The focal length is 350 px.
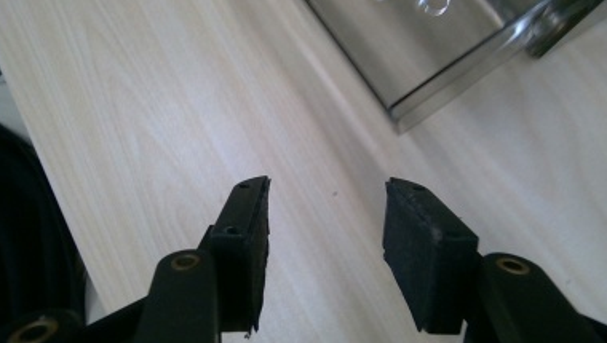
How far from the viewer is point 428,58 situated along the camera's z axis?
7.10 inches

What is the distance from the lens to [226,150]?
0.636ft

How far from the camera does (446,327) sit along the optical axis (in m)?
0.07

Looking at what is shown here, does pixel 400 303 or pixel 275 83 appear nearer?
pixel 400 303

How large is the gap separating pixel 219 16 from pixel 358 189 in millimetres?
129

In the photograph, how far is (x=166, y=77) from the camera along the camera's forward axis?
0.20 m

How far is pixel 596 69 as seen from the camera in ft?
0.55

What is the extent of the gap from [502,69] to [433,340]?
137 mm

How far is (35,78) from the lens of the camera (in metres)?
0.22

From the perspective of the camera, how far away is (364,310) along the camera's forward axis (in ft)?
0.57

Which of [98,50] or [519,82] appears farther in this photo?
[98,50]

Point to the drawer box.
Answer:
[443,42]

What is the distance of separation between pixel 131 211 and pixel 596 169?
0.24 metres

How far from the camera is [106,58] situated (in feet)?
0.70

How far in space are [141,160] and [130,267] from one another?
0.06 m

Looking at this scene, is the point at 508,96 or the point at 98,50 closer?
the point at 508,96

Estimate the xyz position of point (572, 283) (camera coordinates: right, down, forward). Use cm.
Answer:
(12.2, 5.1, 15.9)

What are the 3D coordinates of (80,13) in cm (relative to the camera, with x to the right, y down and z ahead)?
(-14.4, -10.2, 22.1)
